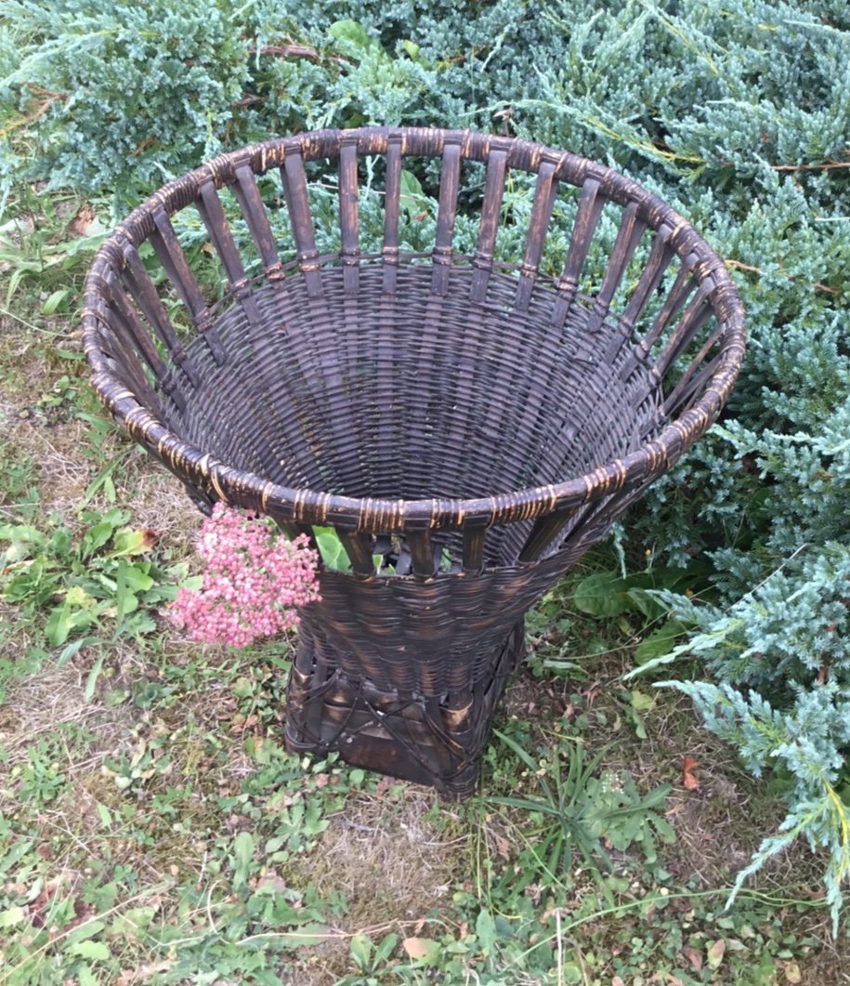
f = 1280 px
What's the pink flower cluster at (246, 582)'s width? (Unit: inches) Around 3.6 in, I'd say.
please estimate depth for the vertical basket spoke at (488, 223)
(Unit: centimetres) 103.8 cm from the camera.
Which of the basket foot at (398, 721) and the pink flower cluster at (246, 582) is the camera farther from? It's the basket foot.
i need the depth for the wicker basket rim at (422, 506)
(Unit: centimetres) 74.9 cm.
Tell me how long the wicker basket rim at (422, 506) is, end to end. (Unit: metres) Probably 0.417 m.
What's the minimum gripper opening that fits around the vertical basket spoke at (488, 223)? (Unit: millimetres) It's about 14 mm across.
